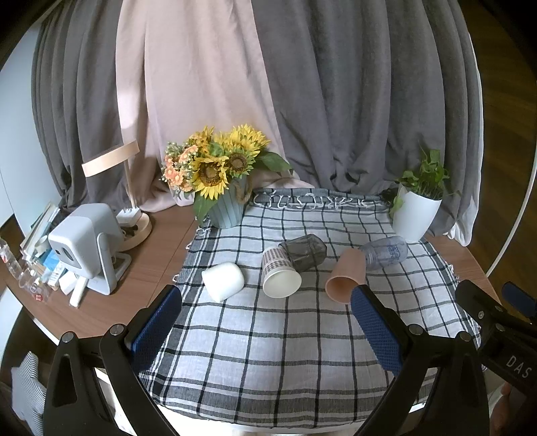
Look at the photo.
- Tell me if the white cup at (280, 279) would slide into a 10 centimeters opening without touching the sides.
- Yes
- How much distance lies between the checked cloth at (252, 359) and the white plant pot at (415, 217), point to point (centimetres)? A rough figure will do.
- Approx. 52 centimeters
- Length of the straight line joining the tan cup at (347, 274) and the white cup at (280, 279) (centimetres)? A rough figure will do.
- Approx. 12 centimeters
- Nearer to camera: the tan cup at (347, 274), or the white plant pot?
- The tan cup
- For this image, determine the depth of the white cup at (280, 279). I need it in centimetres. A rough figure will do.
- Approx. 37 centimeters
